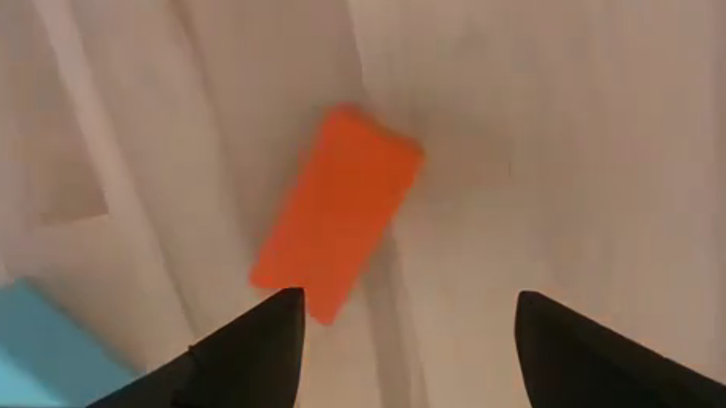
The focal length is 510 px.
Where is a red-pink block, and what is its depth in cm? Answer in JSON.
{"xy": [336, 211], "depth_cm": 15.1}
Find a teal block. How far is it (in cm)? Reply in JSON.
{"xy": [14, 348], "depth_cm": 16.3}
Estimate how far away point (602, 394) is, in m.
0.072
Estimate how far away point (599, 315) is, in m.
0.164
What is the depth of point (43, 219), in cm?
18.6
